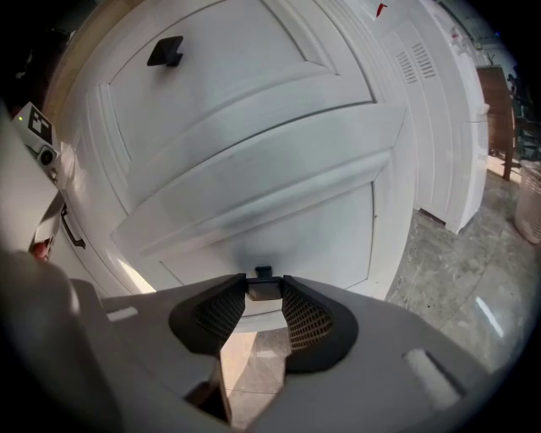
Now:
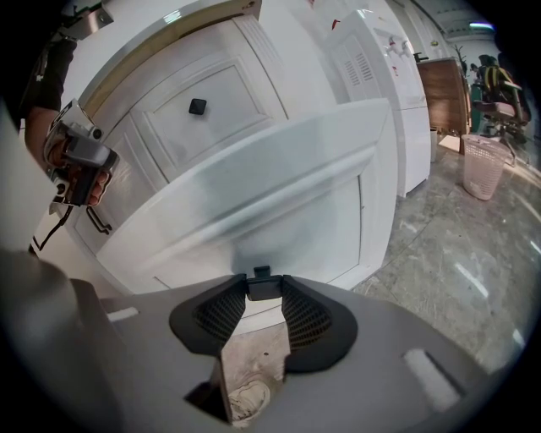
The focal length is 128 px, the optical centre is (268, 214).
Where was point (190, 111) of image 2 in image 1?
[152, 62]
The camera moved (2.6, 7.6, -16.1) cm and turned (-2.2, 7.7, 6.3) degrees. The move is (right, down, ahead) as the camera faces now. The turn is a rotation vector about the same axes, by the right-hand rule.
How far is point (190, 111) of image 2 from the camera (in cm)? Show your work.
In image 1: (152, 62)
Lens distortion: too large to triangulate
Estimated depth: about 18.3 cm
